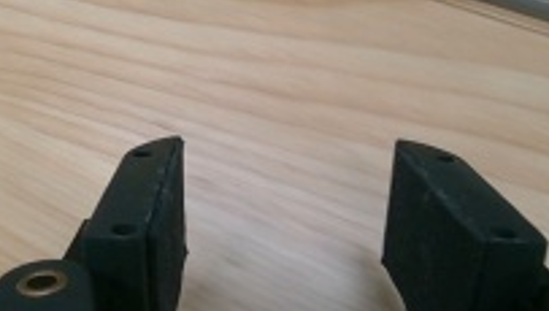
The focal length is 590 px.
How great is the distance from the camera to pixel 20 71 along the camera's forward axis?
14.5 centimetres

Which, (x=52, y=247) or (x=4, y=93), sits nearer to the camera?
(x=52, y=247)

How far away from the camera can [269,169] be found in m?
0.131

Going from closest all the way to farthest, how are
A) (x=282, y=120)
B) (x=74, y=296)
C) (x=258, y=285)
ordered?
(x=74, y=296), (x=258, y=285), (x=282, y=120)

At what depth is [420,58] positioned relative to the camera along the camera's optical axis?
5.83 inches

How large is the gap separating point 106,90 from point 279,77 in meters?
0.042

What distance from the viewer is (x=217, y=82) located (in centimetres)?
14.3

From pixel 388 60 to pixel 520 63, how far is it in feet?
0.105

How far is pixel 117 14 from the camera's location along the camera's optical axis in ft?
0.510

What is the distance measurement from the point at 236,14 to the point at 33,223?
2.90 inches

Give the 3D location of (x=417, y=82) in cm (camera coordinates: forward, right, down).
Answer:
(14.4, 3.4, -1.7)

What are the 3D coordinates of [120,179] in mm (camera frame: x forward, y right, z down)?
(84, -22, 4)

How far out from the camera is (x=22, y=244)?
12.0cm

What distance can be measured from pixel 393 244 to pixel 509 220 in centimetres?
3.5

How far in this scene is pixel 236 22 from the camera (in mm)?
154

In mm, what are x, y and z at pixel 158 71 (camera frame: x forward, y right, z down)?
(145, -29, -21)

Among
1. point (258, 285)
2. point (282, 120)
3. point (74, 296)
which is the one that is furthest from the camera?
point (282, 120)

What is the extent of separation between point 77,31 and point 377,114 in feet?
0.264

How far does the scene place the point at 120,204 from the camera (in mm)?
78

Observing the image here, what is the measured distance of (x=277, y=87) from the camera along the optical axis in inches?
5.61

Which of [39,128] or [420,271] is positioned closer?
[420,271]

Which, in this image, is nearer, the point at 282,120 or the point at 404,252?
the point at 404,252
